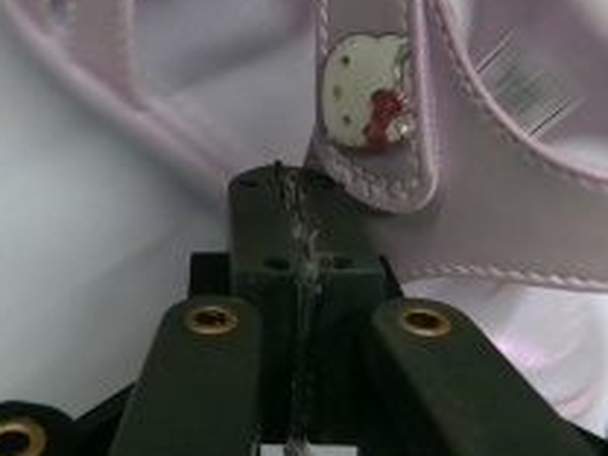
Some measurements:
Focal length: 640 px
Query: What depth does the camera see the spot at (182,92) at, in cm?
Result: approx. 16.1 centimetres
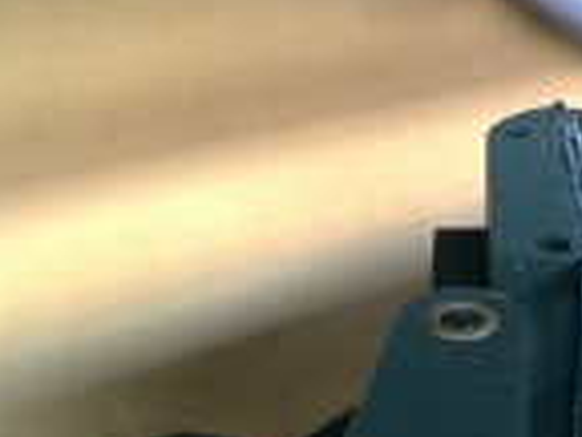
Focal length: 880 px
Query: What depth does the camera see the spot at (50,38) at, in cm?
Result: approx. 15.8 centimetres
